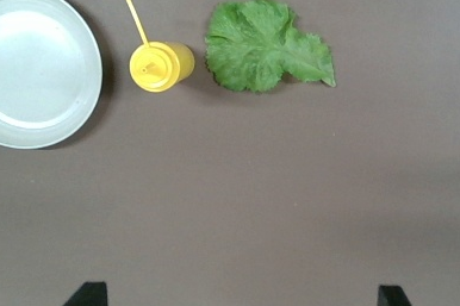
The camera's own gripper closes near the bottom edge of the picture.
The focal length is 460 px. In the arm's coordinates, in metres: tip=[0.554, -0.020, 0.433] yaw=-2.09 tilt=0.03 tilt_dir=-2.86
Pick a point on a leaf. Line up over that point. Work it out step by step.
Leaf: pixel (254, 42)
Spot straight below the gripper: (258, 128)
Gap right in the image: about -0.002 m
Gap up in the image: about 0.109 m
Image right, in the arm's axes = (cos(yaw), sin(yaw)) = (cos(-2.09), sin(-2.09)) = (-0.496, -0.868)
Image up, in the arm's axes = (-sin(yaw), cos(yaw)) = (0.868, -0.496)
Move = gap right * image right + gap up * image up = -0.002 * (-0.496, -0.868) + 0.109 * (0.868, -0.496) = (0.096, -0.052) m
New position = tip + move = (0.554, -0.020) + (0.096, -0.052) = (0.650, -0.072) m
Distance to move = sqrt(0.096^2 + (-0.052)^2) = 0.109 m
Lined up before moving (within 0.02 m)? 0.109 >= 0.02, so no
